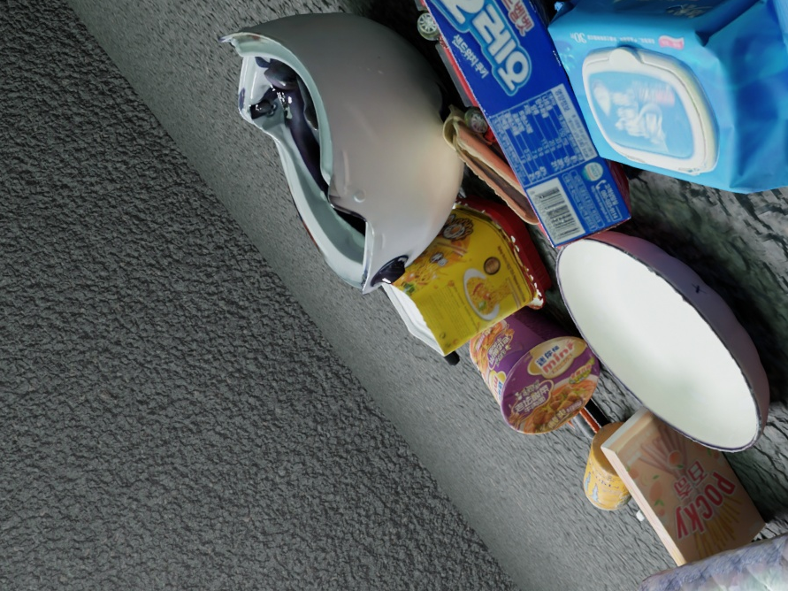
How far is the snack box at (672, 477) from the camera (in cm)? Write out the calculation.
Endpoints: (636, 412), (726, 550)
Actual size ~ 14.0 cm
Apparent size = sqrt((726 - 636)**2 + (550 - 412)**2) = 165 px
Focal length ~ 810 px
Depth = focal length * actual size / apparent size = 810 * 14.0 / 165 = 68.7 cm
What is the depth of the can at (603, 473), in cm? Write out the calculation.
Endpoints: (605, 424), (613, 510)
Actual size ~ 9.2 cm
Apparent size = sqrt((613 - 605)**2 + (510 - 424)**2) = 86 px
Depth = focal length * actual size / apparent size = 810 * 9.2 / 86 = 86.7 cm
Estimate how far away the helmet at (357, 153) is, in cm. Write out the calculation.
Endpoints: (249, 27), (395, 280)
Actual size ~ 25.0 cm
Apparent size = sqrt((395 - 249)**2 + (280 - 27)**2) = 292 px
Depth = focal length * actual size / apparent size = 810 * 25.0 / 292 = 69.3 cm
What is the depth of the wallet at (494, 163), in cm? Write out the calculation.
Endpoints: (456, 107), (522, 219)
Actual size ~ 9.5 cm
Apparent size = sqrt((522 - 456)**2 + (219 - 107)**2) = 130 px
Depth = focal length * actual size / apparent size = 810 * 9.5 / 130 = 59.2 cm
